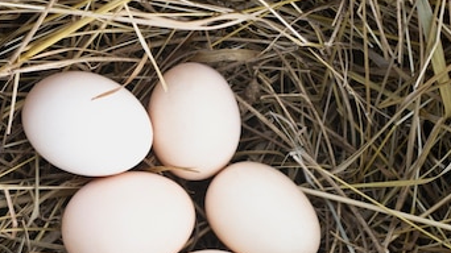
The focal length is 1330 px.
From this vantage point, how far off is the cluster of eggs? [mm]
547 mm
